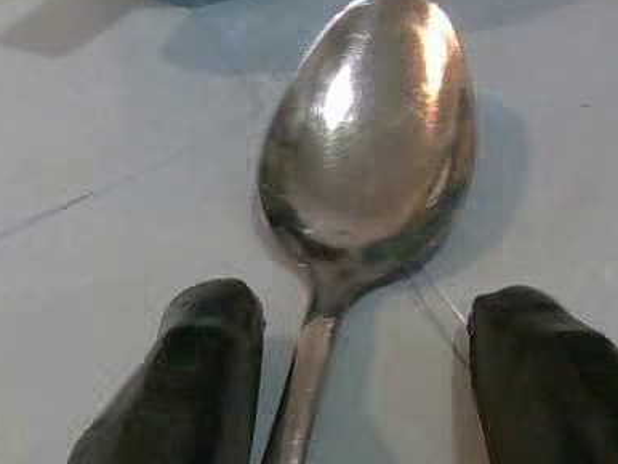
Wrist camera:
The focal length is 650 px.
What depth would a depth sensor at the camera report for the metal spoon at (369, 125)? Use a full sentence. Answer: From where the picture was taken, the metal spoon at (369, 125) is about 12.5 cm away.
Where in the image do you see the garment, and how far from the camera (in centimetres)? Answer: I don't see the garment anywhere in the frame.
